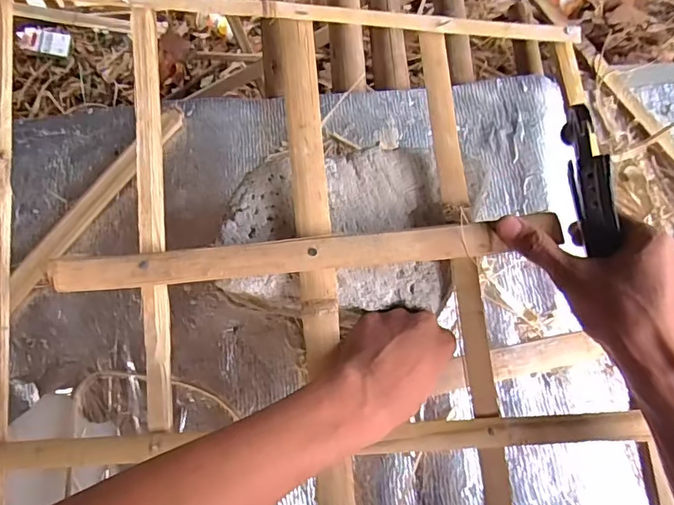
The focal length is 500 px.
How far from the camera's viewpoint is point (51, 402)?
0.437m

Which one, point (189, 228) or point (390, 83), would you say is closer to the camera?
point (189, 228)

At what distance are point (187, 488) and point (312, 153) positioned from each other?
0.257 m

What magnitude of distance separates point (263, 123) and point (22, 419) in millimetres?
360

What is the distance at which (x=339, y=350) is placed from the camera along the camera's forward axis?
0.378 m

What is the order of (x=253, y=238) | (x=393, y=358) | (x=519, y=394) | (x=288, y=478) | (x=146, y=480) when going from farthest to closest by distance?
(x=519, y=394) → (x=253, y=238) → (x=393, y=358) → (x=288, y=478) → (x=146, y=480)

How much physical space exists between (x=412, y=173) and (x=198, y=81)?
800 millimetres

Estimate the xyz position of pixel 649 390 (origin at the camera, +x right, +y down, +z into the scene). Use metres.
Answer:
(0.190, 0.084, 0.311)

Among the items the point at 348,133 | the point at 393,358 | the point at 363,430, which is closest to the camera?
the point at 363,430

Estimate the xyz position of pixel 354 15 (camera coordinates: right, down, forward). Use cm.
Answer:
(1.5, -20.2, 42.8)

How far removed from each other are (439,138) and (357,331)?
0.171 metres

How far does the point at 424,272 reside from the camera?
400 millimetres

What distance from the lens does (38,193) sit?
0.501 meters

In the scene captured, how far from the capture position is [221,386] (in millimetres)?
445

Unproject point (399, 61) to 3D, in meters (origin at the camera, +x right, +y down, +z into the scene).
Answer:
(0.072, -0.221, 0.580)

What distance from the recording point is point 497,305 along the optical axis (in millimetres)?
484

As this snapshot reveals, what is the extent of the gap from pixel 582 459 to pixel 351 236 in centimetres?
28.1

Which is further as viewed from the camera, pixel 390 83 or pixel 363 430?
pixel 390 83

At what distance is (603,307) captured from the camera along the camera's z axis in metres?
0.330

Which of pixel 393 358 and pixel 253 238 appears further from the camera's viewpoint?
pixel 253 238

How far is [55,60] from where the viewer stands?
1117 millimetres

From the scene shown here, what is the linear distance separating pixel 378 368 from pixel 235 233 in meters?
0.158

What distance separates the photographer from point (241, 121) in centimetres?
53.5
